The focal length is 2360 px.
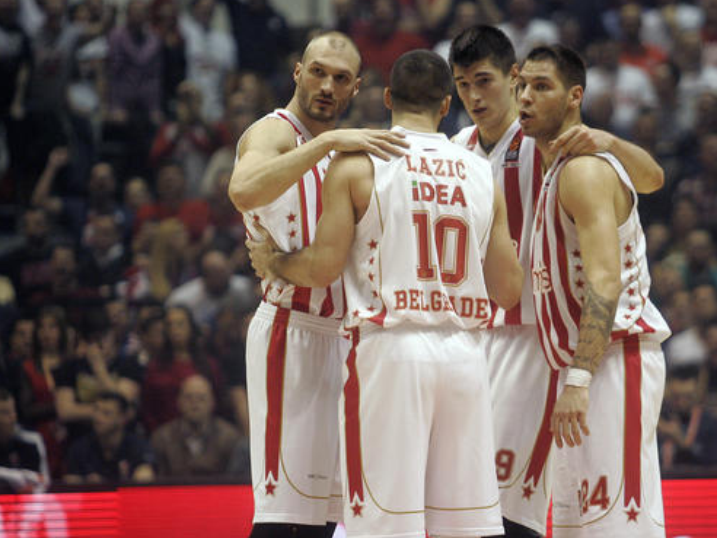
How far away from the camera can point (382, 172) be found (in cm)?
871

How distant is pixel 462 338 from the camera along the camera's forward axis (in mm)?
8914

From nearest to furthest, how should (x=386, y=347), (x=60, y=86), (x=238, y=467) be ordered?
(x=386, y=347) → (x=238, y=467) → (x=60, y=86)

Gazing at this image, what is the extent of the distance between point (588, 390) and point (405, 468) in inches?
35.0

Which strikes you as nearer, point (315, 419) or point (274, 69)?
point (315, 419)

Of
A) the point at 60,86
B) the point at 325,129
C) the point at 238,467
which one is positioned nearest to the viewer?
the point at 325,129

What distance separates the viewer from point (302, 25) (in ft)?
87.9

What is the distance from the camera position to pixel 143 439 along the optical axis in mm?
17211

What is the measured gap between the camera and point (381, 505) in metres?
8.55

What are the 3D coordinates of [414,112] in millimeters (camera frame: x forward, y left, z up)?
(9091, -216, 600)

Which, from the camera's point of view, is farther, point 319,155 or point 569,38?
point 569,38

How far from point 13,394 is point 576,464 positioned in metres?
8.59

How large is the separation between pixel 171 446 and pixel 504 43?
7.48 metres

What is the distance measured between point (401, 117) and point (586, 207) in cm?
79

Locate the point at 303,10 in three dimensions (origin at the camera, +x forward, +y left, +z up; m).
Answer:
(27.65, 0.64, 3.02)

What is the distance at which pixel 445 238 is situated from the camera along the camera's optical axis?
8.83m

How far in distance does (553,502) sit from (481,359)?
2.97 feet

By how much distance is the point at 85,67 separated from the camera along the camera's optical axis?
76.9ft

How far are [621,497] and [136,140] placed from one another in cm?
1451

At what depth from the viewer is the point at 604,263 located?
894 centimetres

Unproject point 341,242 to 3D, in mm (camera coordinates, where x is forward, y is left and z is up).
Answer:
(8726, 62, 97)

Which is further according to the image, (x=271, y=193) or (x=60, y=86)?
(x=60, y=86)

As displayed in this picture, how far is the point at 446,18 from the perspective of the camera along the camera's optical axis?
2450 centimetres
